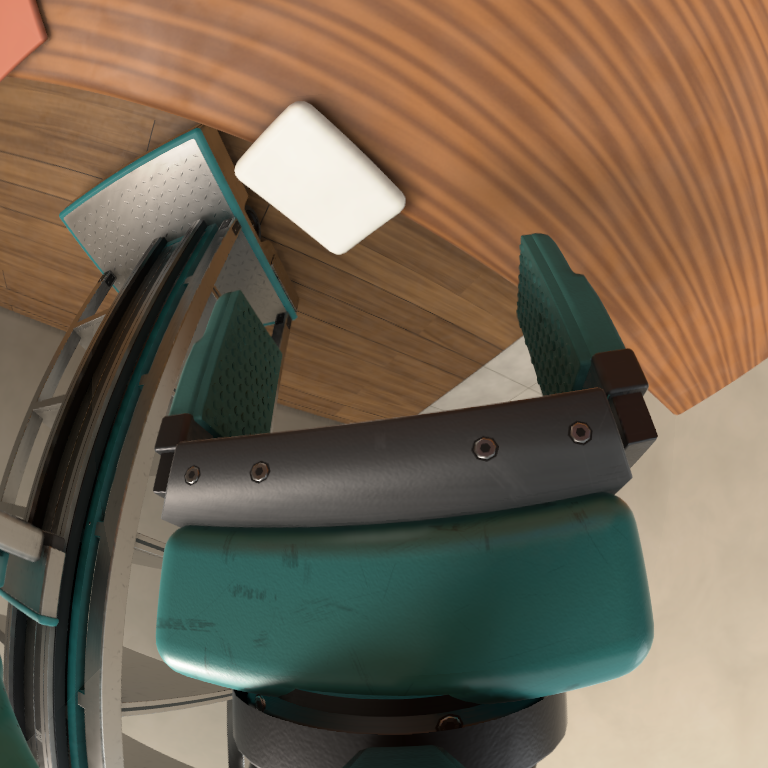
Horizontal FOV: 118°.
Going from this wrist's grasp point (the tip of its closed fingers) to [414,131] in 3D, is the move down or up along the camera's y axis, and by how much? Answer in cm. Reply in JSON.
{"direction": "up", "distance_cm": 10.9}

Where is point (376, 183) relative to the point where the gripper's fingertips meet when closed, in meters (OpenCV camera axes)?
(-0.004, -0.080, 0.056)

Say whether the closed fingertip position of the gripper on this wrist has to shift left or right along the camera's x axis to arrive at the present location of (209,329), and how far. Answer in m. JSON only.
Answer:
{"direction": "left", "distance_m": 0.057}

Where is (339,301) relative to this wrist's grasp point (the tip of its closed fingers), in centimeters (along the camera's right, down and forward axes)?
(-15.5, -25.7, 113.6)

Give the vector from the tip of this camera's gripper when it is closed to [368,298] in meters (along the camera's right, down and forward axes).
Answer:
(-0.054, -0.264, 1.128)

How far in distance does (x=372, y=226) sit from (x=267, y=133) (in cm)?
8.2

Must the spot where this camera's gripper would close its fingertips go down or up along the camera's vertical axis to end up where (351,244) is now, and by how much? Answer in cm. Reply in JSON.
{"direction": "up", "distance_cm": 5.6}

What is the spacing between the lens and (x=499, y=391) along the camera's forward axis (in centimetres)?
173.4

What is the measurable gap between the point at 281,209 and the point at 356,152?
0.181ft

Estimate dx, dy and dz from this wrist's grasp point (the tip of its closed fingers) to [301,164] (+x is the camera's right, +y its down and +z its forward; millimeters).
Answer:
(-44, -87, 43)

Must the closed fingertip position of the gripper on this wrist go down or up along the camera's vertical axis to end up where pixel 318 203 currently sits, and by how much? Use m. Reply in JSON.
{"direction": "up", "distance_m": 0.072}

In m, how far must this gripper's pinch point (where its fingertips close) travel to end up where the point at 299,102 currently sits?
0.122

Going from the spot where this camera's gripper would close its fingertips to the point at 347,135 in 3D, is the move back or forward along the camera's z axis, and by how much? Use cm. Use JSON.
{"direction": "forward", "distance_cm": 4.5}

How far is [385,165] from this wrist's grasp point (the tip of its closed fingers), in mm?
115

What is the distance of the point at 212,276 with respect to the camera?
0.710 metres

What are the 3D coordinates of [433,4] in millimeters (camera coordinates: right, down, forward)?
(24, -182, 111)

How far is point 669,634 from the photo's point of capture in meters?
0.856

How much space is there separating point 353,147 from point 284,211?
55 mm

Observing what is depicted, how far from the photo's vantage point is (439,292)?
1.236 metres

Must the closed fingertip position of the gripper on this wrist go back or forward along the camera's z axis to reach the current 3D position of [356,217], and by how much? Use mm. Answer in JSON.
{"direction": "forward", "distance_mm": 73}
